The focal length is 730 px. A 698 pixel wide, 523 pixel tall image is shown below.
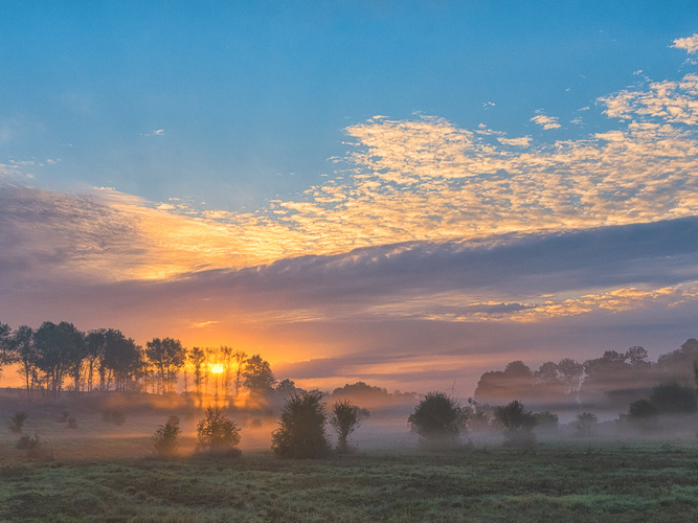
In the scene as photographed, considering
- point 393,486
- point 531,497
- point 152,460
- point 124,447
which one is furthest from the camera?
point 124,447

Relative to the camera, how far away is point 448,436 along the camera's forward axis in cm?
7453

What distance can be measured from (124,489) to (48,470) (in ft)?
33.4

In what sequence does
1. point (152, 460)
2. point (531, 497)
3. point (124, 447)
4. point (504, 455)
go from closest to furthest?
point (531, 497) < point (152, 460) < point (504, 455) < point (124, 447)

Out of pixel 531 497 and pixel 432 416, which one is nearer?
pixel 531 497

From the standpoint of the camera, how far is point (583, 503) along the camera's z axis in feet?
81.9

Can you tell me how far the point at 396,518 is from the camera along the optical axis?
2306cm

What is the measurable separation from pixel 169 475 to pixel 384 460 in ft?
63.2

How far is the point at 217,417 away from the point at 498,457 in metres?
23.6

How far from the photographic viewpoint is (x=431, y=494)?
96.6ft

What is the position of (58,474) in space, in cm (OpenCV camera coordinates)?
(-1437, 1056, 3642)

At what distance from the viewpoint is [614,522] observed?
21.4 meters

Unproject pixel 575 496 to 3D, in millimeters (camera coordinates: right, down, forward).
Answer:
(8530, 8847, 27079)

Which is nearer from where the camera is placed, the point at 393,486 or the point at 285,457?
the point at 393,486

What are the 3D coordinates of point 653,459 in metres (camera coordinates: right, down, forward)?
(19.06, 12.40, 44.81)

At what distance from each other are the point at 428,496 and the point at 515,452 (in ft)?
115

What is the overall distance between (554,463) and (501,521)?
76.2ft

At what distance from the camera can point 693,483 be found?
30.4m

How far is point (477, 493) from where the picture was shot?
2955 centimetres

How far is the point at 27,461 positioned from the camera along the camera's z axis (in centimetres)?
4724

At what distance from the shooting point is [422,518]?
2316 centimetres

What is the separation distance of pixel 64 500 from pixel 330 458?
3204 cm

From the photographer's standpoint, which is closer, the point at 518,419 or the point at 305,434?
the point at 305,434
